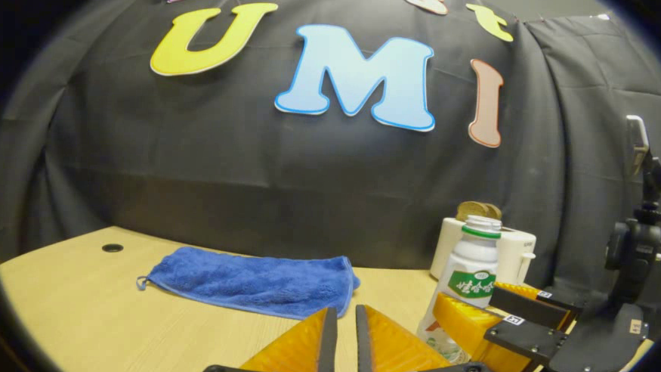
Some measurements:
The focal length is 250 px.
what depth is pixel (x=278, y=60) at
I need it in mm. 546mm
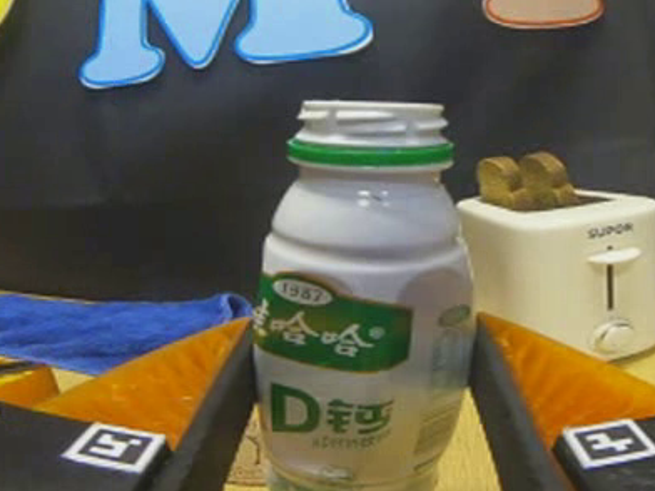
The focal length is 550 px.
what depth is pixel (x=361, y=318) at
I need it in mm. 120mm
